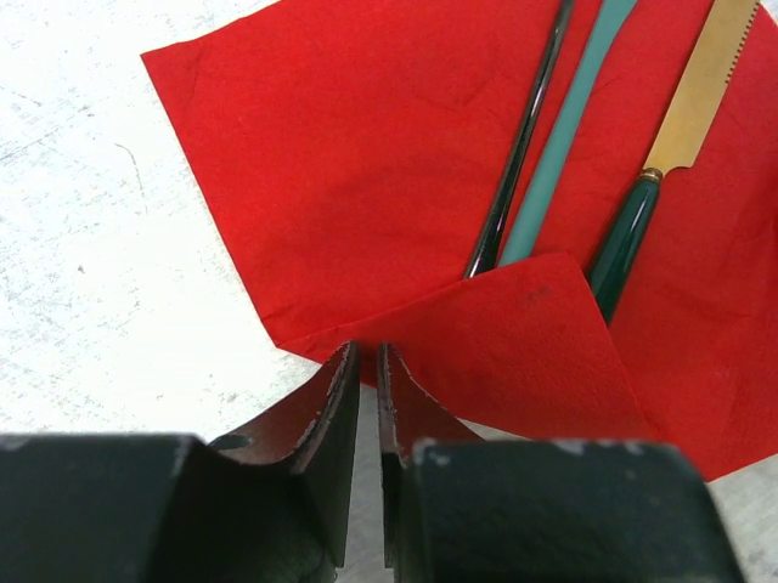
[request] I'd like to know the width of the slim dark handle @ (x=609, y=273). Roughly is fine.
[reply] 1 centimetre
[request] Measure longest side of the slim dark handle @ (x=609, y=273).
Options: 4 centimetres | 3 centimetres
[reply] 4 centimetres
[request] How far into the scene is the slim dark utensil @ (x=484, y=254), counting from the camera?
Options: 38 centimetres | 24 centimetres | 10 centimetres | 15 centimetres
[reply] 15 centimetres
